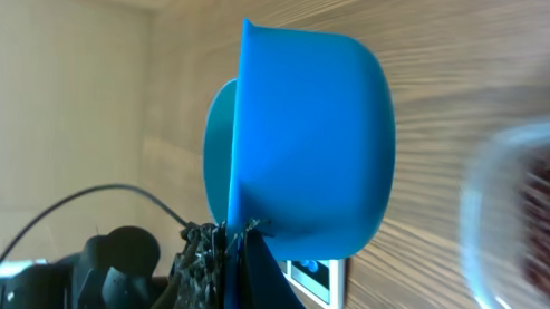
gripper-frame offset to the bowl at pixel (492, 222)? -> 13.7 centimetres to the right; 6.4 centimetres down; 8.1 centimetres forward
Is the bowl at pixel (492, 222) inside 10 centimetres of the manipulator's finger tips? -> nope
